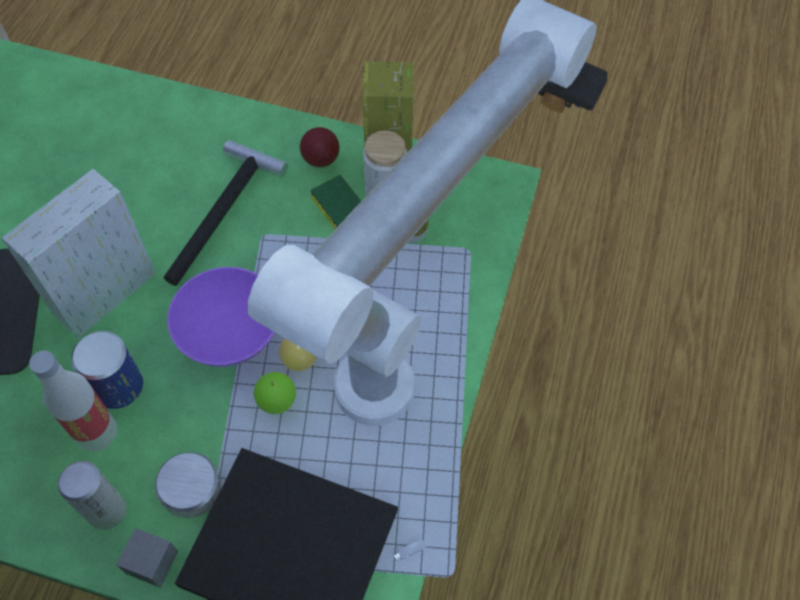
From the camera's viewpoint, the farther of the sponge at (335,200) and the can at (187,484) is the sponge.
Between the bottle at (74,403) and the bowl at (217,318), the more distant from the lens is the bowl.
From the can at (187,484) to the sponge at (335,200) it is 0.51 m.
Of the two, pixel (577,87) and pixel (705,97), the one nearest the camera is pixel (577,87).
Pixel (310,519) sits 1.23 m from the camera.
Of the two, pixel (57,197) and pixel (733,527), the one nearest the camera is pixel (57,197).
